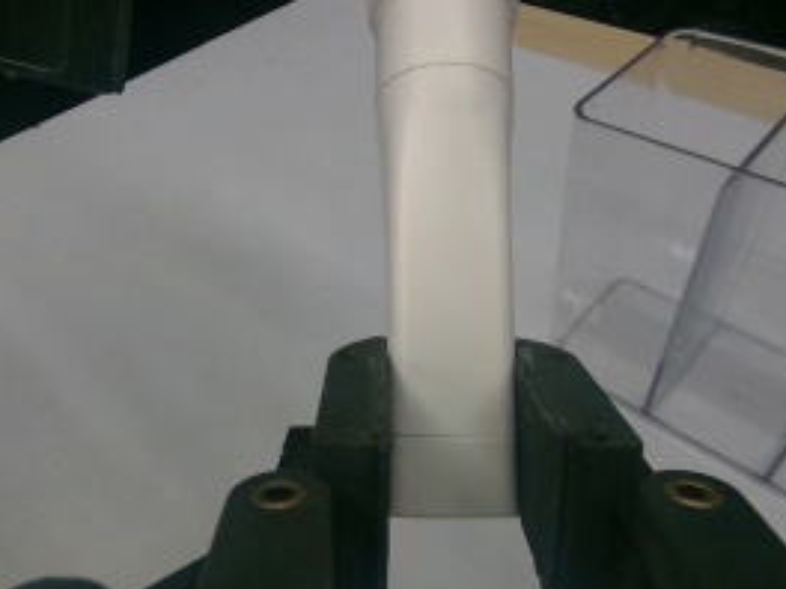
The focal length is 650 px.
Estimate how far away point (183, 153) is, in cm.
35.7
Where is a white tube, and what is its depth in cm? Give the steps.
Pixel: (445, 37)
Edge pixels: (392, 257), (508, 256)
Size in the image = √((508 − 392)² + (257 − 256)²) = 116 px
Real size ≈ 1.5 cm
Distance from the camera = focal length × real size / size in the image = 650 × 1.5 / 116 = 8.4 cm
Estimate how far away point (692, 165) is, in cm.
15.0
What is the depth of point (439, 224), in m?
0.085
